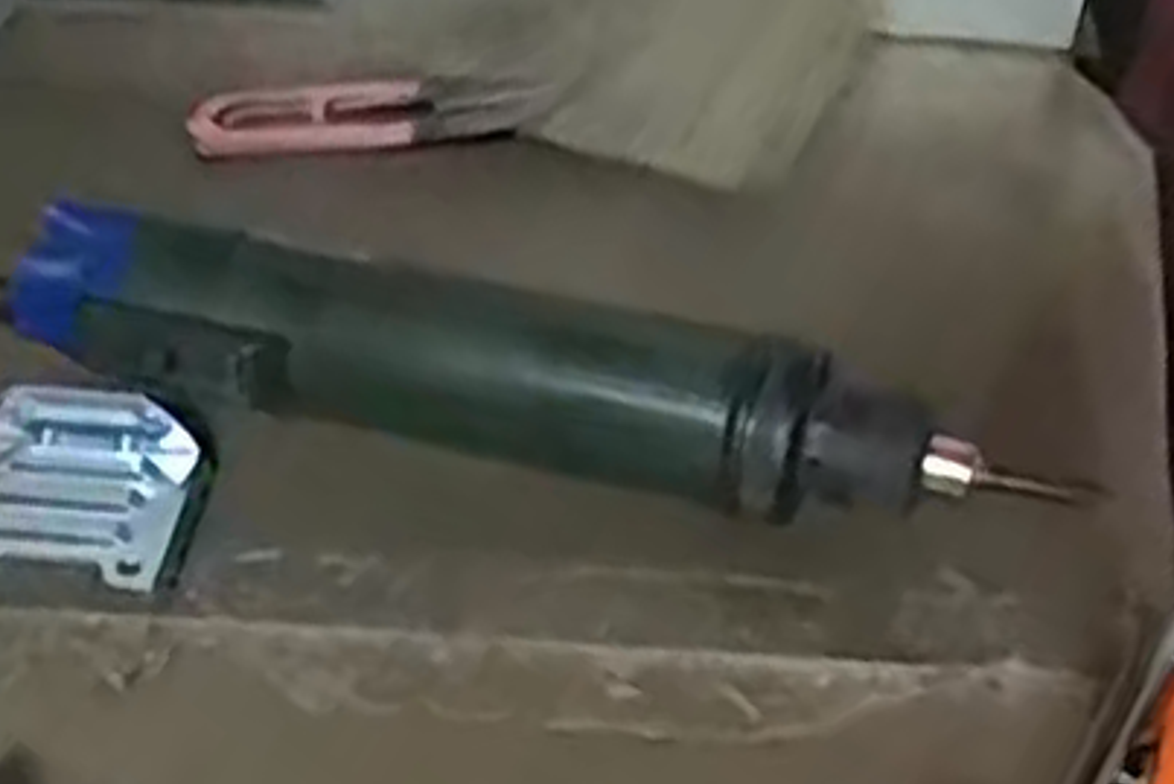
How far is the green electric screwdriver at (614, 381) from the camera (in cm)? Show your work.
Edge pixels: (14, 264), (1078, 499)
Real size parallel to the image plane ≈ 25.8 cm
Size in the image = √((1078 − 14)² + (499 − 264)²) = 1090 px
Focal length ≈ 1730 px
Distance from the camera = focal length × real size ÷ size in the image = 1730 × 25.8 ÷ 1090 = 40.9 cm
